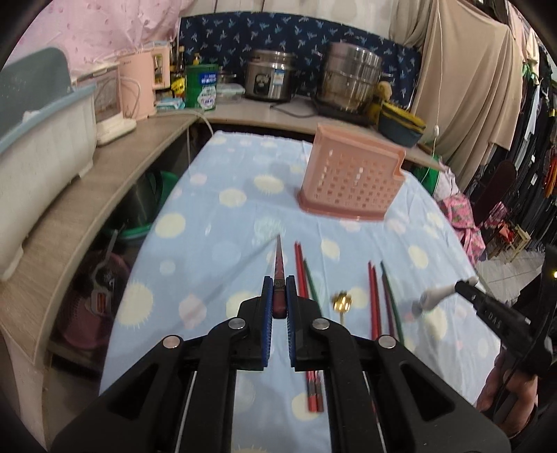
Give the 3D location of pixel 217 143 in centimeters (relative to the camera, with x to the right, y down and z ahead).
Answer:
(-16.4, -21.8, 52.1)

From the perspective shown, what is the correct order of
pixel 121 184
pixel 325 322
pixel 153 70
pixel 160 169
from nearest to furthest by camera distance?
1. pixel 325 322
2. pixel 121 184
3. pixel 153 70
4. pixel 160 169

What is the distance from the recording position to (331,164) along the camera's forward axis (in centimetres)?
31.8

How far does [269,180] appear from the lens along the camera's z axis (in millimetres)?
429

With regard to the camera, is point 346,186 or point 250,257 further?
point 346,186

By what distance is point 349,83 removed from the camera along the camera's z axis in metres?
0.724

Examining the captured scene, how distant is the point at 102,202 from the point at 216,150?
1.004 feet

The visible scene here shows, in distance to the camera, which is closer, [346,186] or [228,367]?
[228,367]

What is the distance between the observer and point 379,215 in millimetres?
404

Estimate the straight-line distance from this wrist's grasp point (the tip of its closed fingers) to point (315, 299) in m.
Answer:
0.153

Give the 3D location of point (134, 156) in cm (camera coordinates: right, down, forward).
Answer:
(-30.7, -14.7, 36.3)

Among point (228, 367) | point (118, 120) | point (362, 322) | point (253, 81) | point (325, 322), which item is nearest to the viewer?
point (228, 367)

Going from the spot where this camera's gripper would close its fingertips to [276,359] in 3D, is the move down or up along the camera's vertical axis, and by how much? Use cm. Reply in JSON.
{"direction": "down", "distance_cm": 11.2}

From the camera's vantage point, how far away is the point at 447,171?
3.185 ft

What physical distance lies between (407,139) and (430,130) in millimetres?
512

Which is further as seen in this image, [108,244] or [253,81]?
[253,81]

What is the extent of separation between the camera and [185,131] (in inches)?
25.65

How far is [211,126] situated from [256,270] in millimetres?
605

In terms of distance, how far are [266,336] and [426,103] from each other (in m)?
1.445

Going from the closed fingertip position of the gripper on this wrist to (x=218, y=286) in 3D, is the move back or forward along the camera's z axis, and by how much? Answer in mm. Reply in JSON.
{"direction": "forward", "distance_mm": 124}

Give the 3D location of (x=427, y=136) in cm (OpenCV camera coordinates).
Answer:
(96.7, -58.0, 105.8)

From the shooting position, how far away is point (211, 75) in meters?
0.593

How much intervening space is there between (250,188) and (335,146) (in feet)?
0.583

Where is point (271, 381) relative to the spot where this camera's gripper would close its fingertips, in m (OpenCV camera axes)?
(-0.008, 0.130, 0.053)

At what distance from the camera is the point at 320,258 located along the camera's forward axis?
315mm

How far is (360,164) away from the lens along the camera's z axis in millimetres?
313

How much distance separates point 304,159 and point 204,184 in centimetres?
26.9
